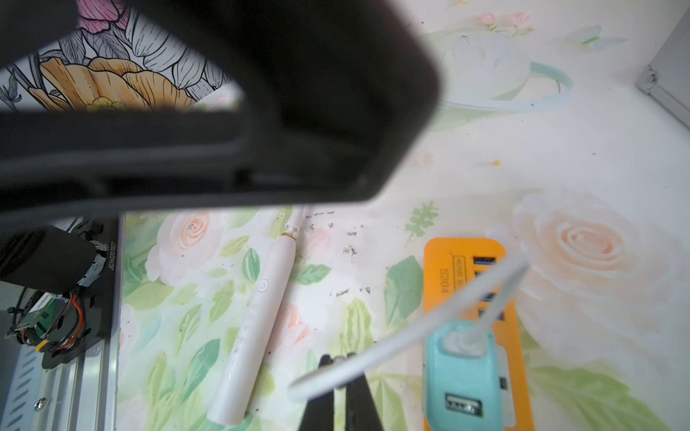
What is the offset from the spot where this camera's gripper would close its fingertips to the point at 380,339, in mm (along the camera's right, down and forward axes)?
(29, 26, 78)

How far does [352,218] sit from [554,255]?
0.154 meters

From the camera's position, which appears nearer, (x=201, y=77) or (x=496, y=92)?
(x=496, y=92)

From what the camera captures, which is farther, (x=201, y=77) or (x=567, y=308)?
(x=201, y=77)

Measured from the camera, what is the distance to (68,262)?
26.1 centimetres

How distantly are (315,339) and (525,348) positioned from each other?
0.140m

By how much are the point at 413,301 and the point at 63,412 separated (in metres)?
0.331

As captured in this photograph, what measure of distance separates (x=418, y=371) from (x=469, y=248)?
0.082 meters

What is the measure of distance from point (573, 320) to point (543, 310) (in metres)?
0.015

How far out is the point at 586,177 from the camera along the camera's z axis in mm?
190

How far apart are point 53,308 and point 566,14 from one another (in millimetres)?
665

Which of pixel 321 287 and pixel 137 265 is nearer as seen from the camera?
pixel 321 287

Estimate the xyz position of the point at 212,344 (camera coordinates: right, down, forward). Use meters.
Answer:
(-0.110, 0.097, 0.210)

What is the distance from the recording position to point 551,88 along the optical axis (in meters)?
0.240

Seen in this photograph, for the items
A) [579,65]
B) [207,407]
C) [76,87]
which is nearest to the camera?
[207,407]

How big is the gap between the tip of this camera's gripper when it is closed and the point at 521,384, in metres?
0.095

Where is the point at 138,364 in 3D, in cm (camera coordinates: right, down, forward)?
(-18.6, 12.0, 22.2)

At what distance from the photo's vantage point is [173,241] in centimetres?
28.9

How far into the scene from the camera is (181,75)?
0.454m

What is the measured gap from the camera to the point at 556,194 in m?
0.190

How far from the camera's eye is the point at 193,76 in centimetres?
46.3

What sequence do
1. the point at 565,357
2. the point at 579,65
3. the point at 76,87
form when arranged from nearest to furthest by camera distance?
the point at 565,357
the point at 579,65
the point at 76,87

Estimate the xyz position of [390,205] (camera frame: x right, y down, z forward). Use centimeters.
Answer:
(4.8, -1.7, 22.5)

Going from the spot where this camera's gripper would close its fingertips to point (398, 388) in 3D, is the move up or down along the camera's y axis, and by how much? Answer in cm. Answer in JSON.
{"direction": "down", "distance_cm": 4.8}

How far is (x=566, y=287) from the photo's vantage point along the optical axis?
15.9cm

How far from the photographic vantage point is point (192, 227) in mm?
290

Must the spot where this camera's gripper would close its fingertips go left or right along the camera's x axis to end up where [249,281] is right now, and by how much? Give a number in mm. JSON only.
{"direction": "left", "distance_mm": 86}
